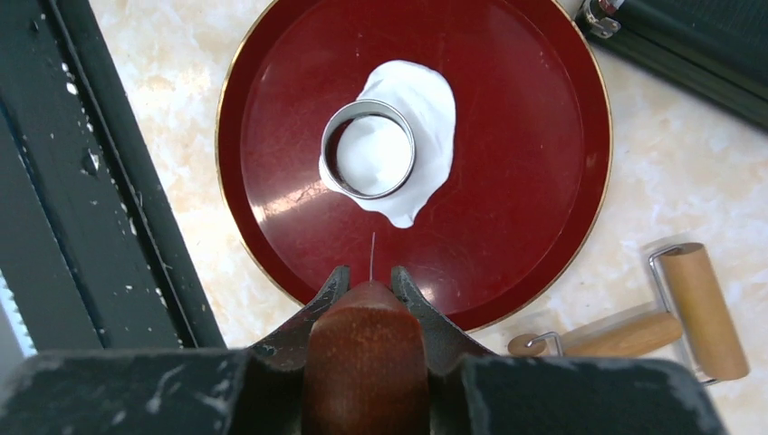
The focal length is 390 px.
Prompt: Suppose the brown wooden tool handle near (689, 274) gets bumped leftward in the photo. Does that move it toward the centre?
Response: Yes

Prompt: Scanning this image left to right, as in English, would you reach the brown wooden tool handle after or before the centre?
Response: After

